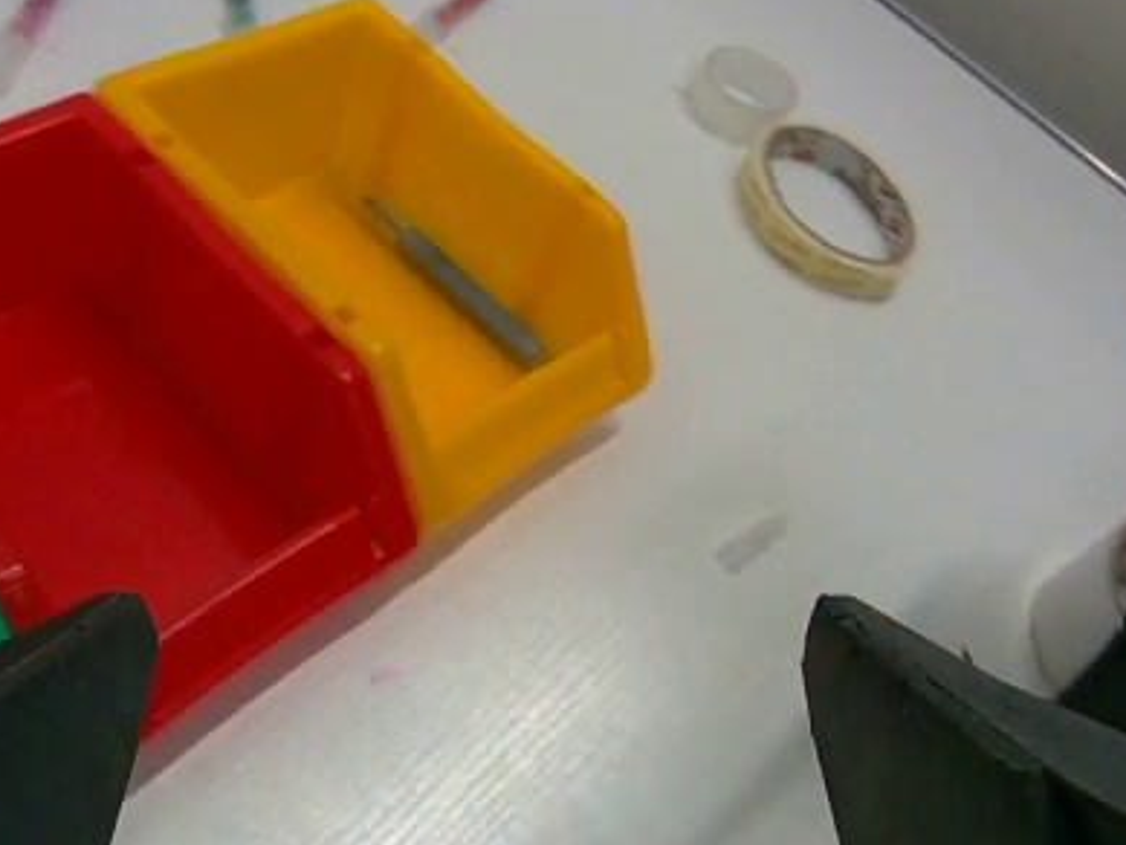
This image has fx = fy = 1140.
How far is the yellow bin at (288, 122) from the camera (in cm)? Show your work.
True size ≈ 18.1 cm
Opposite edges: (263, 29), (569, 433)
Apparent size = sqrt((569 - 263)^2 + (433 - 29)^2) = 507 px
Depth = focal length * true size / apparent size = 1140 * 18.1 / 507 = 40.7 cm
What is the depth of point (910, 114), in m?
0.615
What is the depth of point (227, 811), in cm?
33.3
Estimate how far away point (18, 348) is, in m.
0.395
